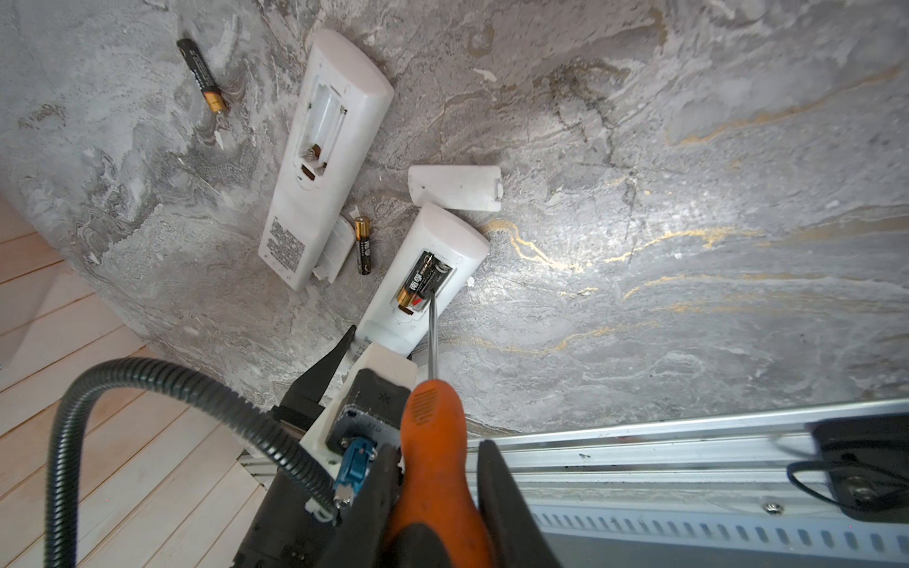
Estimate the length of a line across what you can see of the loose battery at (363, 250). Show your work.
Actual size ≈ 4.3 cm
Edges: (363, 216), (363, 275)
Apparent size = 275 - 216 = 59 px
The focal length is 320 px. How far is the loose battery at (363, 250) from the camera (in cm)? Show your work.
Distance = focal length × actual size / apparent size = 320 × 4.3 / 59 = 23.3 cm
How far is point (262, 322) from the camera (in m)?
0.360
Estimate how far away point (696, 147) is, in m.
0.144
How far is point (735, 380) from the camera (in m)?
0.187
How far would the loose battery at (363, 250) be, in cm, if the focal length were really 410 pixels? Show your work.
Distance = focal length × actual size / apparent size = 410 × 4.3 / 59 = 29.9 cm
